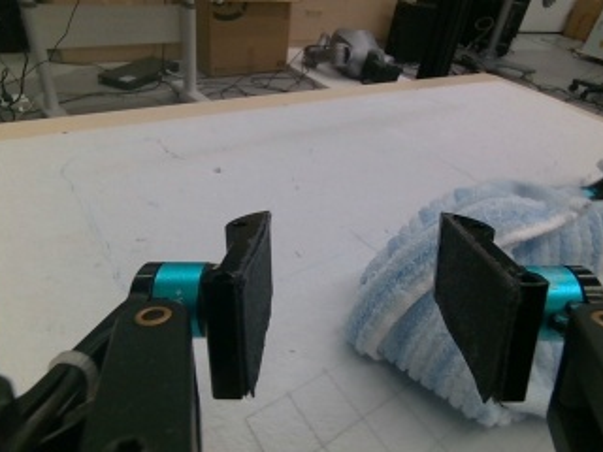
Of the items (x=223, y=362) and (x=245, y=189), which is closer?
(x=223, y=362)

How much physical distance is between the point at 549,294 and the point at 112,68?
2.423 meters

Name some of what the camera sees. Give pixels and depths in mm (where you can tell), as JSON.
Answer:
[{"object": "white mat", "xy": [149, 189], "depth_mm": 266}, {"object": "striped blue towel", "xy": [575, 245]}]

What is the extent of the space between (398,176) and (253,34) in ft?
7.367

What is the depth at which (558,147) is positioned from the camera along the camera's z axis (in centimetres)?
42.7

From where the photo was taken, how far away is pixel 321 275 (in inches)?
8.78

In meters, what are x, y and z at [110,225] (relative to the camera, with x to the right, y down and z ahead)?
(-0.108, -0.001, 0.234)

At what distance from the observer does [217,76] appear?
91.77 inches

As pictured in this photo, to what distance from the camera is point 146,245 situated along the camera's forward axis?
224 mm

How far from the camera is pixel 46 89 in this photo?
5.058 ft

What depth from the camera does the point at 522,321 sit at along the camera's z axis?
69 millimetres

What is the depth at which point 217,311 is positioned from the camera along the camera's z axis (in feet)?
0.242

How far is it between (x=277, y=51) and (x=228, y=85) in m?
0.422

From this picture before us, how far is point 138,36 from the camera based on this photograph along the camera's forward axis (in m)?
1.683

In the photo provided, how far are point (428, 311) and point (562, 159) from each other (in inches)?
13.46

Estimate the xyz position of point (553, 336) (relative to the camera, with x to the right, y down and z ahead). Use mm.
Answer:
(46, 20, 73)

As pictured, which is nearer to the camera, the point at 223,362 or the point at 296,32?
the point at 223,362

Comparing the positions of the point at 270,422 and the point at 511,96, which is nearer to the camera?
the point at 270,422
